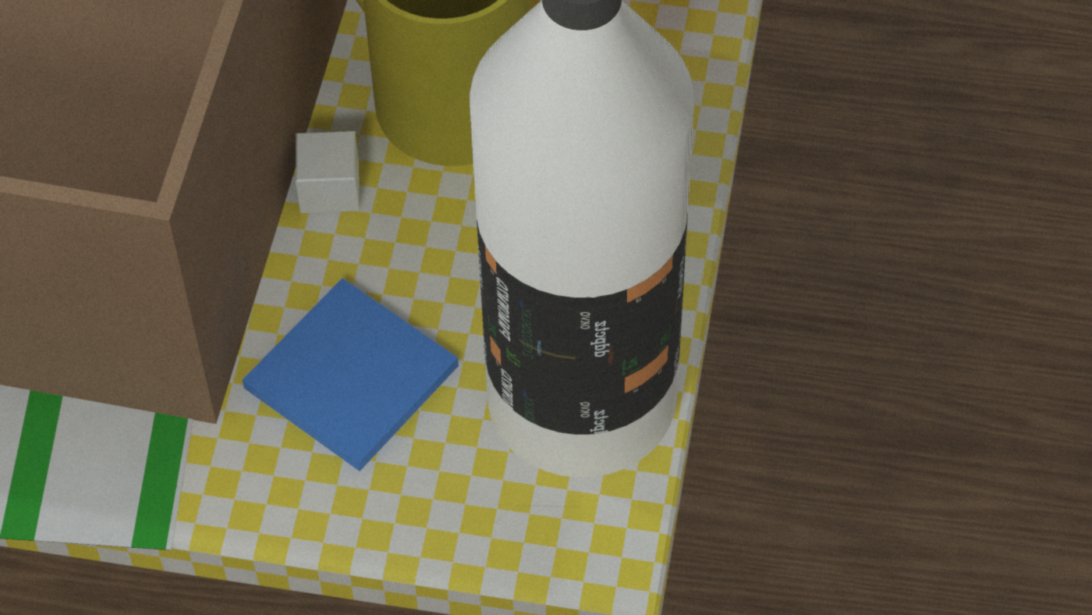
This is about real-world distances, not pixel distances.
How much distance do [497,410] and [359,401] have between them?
0.066 m

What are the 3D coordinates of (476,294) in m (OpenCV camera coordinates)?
(-0.033, -0.006, 1.308)

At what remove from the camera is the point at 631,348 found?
1.169 m

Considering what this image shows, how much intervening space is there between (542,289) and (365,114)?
10.62 inches

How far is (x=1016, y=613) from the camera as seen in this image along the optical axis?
197.6cm

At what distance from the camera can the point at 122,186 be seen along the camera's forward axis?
1.340 metres

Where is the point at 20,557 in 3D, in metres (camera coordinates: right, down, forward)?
(-0.383, 0.182, 2.009)

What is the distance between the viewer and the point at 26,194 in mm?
1136

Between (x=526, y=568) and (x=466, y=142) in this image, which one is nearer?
(x=526, y=568)

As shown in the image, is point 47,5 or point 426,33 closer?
point 426,33

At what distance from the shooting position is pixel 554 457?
124.4cm

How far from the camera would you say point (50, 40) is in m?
1.387

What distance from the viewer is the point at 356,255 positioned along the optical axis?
132.1 cm

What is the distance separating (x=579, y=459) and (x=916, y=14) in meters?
1.103

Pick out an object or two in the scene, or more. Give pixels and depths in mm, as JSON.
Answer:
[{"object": "tile", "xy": [350, 374], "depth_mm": 1277}]

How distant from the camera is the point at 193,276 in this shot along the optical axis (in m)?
1.184

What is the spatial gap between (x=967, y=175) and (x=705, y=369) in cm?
27.5
